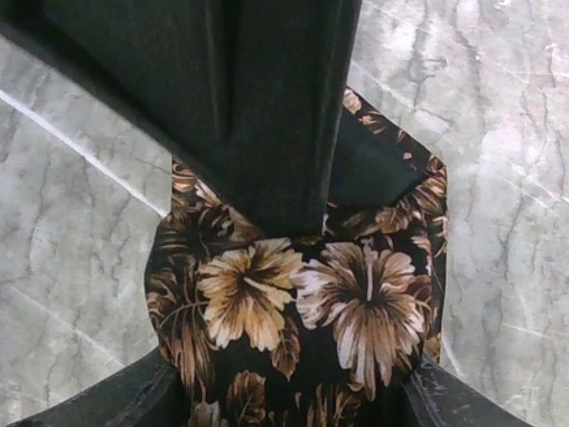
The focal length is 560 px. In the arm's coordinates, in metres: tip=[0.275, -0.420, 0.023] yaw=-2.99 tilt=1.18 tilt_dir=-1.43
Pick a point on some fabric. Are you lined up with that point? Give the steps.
Fabric: pixel (297, 319)
Going straight down, the gripper lands at: (302, 329)
Offset right in the picture: about 0.000 m
Offset up in the picture: about -0.005 m
Picture right, in the arm's axes = (cos(yaw), sin(yaw)) = (cos(-2.99), sin(-2.99)) = (-0.989, -0.151)
Picture up, in the arm's axes = (-sin(yaw), cos(yaw)) = (0.151, -0.989)
Move = offset right * picture right + offset up * picture up = 0.000 * (-0.989, -0.151) + (-0.005) * (0.151, -0.989) = (-0.001, 0.005) m
Goal = tip + move = (0.275, -0.420) + (-0.001, 0.005) = (0.274, -0.415) m
Distance to move = sqrt((-0.001)^2 + 0.005^2) = 0.005 m
Lined up (within 0.02 m)? 0.005 < 0.02, so yes
